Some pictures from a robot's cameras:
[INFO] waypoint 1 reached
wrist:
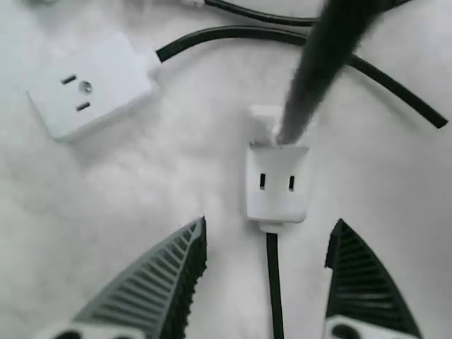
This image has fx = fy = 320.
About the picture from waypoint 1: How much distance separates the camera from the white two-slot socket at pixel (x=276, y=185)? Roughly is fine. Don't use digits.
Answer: Thirteen centimetres
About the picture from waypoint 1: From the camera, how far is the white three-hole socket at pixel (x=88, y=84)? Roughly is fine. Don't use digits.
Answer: Fourteen centimetres
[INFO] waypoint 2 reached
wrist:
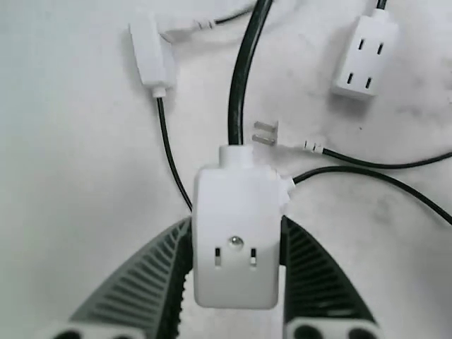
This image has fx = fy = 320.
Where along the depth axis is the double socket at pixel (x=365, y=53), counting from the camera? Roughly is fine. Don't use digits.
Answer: Twenty centimetres
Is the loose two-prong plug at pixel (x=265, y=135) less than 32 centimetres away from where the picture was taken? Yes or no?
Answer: Yes
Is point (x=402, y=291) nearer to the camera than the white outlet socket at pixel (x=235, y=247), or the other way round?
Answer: The white outlet socket at pixel (x=235, y=247)
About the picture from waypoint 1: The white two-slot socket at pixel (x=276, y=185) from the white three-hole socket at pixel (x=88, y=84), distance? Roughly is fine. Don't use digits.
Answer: Nine centimetres
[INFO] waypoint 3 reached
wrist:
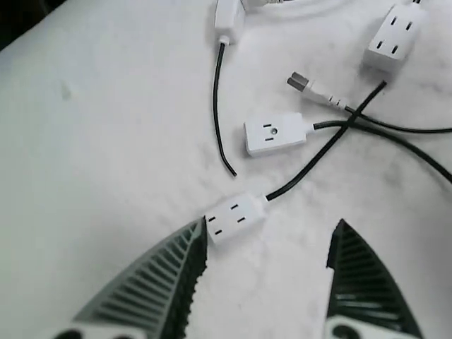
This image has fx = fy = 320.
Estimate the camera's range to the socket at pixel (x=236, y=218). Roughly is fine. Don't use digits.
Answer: Twenty-eight centimetres
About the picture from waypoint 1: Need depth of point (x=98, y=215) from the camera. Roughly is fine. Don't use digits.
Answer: Seventeen centimetres
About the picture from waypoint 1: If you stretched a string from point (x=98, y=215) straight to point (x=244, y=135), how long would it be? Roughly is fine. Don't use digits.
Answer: Nine centimetres
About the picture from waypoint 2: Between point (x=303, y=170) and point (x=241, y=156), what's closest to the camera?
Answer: Point (x=241, y=156)
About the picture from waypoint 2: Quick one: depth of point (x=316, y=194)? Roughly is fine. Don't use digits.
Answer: Twenty-four centimetres
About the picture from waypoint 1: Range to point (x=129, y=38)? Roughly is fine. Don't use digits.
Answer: Fifteen centimetres
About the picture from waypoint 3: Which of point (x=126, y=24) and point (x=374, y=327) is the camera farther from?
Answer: Point (x=126, y=24)
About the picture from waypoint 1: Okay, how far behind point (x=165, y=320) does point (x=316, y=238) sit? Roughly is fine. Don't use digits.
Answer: Seven centimetres
